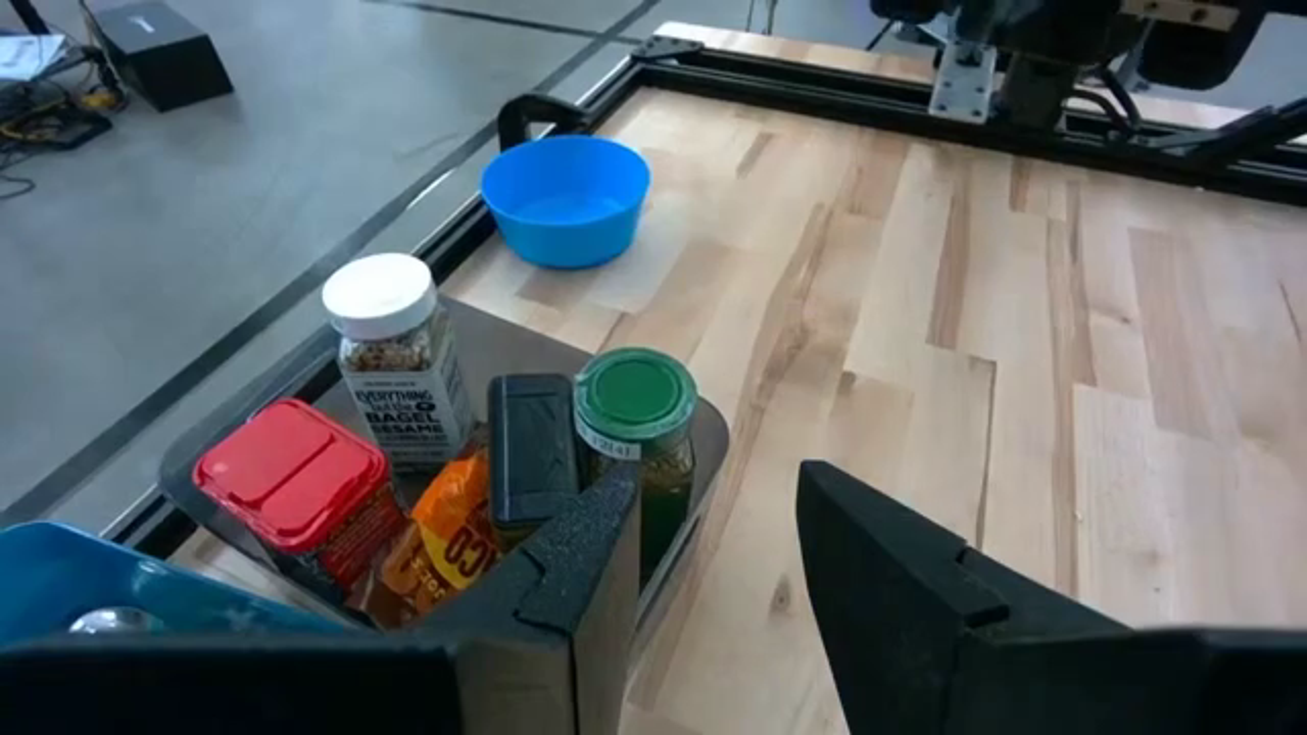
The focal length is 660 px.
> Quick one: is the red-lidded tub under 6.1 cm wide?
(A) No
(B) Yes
(B)
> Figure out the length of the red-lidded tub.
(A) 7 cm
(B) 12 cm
(A)
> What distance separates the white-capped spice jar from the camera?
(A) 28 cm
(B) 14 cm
(A)
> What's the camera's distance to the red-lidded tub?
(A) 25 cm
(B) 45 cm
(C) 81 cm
(A)
